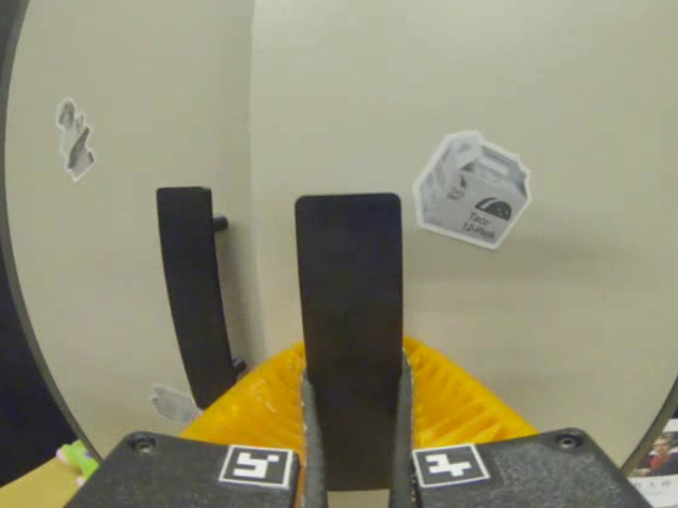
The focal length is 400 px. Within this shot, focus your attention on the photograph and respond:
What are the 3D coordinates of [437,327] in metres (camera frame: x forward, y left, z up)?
(0.184, -0.047, -0.042)

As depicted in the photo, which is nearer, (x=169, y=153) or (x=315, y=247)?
(x=315, y=247)

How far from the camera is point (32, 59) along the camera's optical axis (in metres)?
0.19

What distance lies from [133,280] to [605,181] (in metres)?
0.27

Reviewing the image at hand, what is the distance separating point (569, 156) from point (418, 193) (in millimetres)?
78

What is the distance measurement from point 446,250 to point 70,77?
26.2cm

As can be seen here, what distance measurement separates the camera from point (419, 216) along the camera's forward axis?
174 mm

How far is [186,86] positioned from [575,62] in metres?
0.20

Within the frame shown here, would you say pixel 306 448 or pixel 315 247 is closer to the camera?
pixel 306 448

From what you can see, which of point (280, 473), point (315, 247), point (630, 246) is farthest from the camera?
point (630, 246)

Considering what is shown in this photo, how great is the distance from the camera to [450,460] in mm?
68

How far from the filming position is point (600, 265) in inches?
6.66

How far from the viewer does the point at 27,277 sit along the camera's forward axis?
0.799 feet

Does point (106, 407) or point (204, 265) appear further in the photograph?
point (106, 407)

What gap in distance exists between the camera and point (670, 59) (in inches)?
5.00

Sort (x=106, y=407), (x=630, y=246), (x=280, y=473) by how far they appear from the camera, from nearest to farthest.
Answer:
(x=280, y=473) < (x=630, y=246) < (x=106, y=407)

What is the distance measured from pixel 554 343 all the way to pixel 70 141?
0.32m

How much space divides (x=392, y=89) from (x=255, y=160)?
7.5 centimetres

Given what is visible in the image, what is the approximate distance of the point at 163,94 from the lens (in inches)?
7.22

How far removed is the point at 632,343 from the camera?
175mm

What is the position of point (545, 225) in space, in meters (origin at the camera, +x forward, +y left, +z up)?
(0.168, -0.098, 0.012)

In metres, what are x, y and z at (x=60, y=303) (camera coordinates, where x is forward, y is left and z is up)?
(0.241, 0.209, -0.053)

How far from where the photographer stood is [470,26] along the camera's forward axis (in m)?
0.15
